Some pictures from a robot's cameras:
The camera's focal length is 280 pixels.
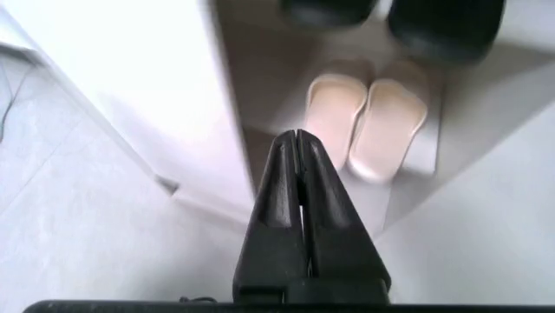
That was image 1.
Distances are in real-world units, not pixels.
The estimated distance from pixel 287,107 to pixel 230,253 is 40.9 cm.
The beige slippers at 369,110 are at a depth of 38.0 cm.
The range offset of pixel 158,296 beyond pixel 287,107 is 21.1 cm.
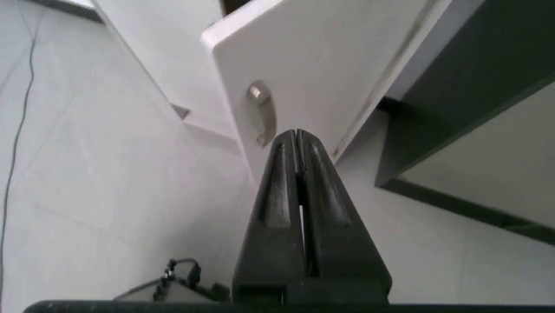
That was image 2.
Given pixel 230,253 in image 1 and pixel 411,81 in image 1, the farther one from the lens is pixel 230,253 in image 1.
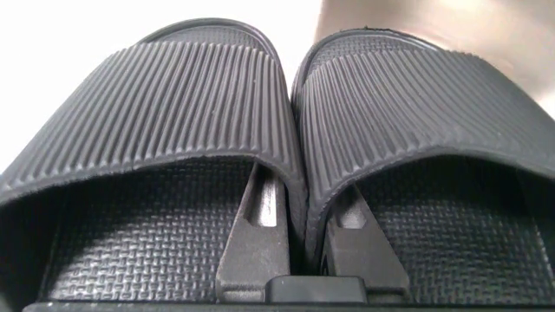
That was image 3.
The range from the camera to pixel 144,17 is 36.1 cm.
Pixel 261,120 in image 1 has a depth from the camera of 44.1 cm.
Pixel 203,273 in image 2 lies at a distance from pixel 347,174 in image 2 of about 61.8 cm.
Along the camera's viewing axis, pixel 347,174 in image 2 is 107.1 cm out.
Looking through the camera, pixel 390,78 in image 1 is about 38.2 cm away.
